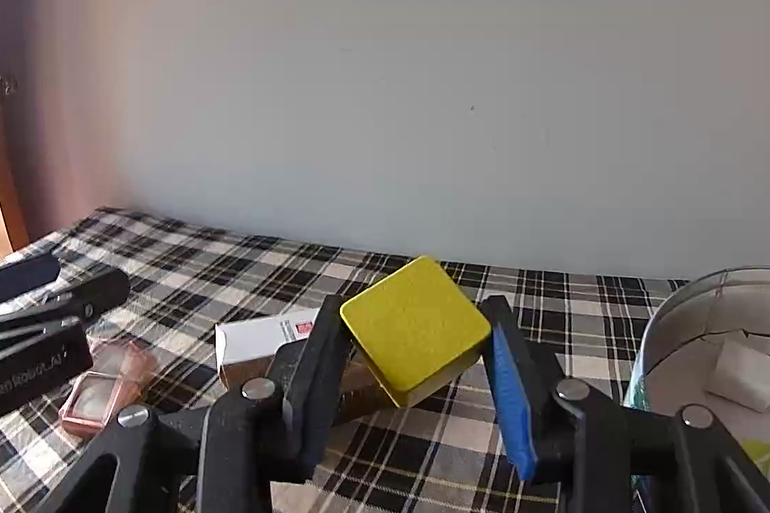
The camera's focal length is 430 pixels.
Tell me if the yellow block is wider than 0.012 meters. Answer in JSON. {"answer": true}
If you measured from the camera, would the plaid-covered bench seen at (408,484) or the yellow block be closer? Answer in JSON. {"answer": "yellow block"}
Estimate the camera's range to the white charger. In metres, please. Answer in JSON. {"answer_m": 0.173}
